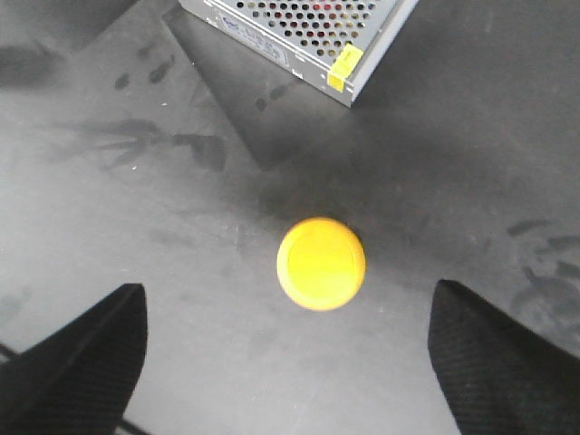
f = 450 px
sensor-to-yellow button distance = 20 cm.
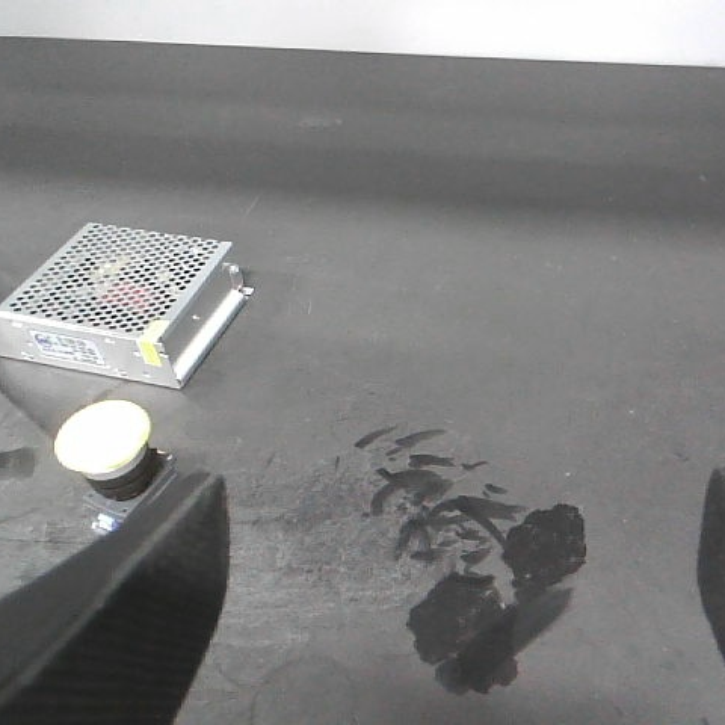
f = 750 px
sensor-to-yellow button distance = 33 cm.
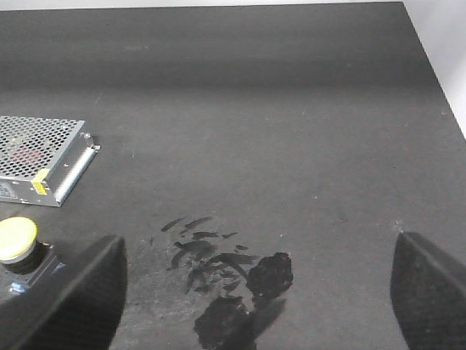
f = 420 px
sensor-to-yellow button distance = 32 cm.
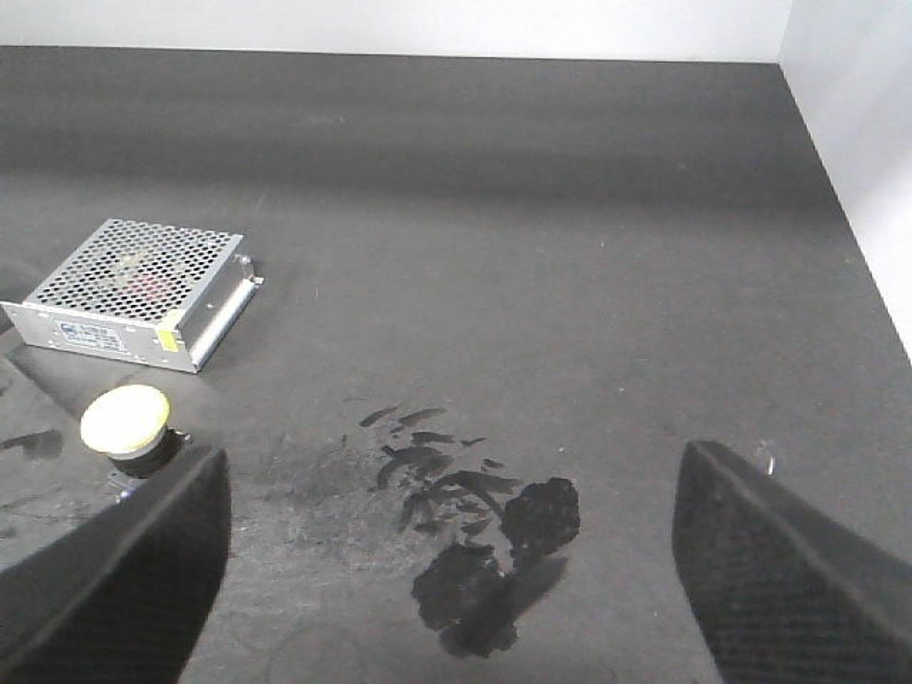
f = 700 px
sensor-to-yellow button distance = 33 cm.
